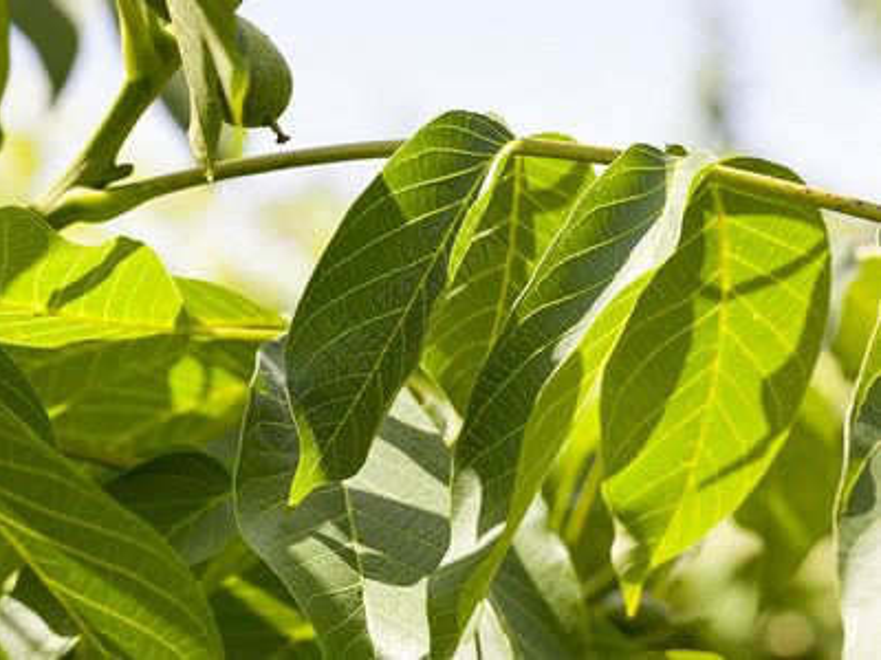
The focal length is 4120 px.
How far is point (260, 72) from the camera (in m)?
0.940
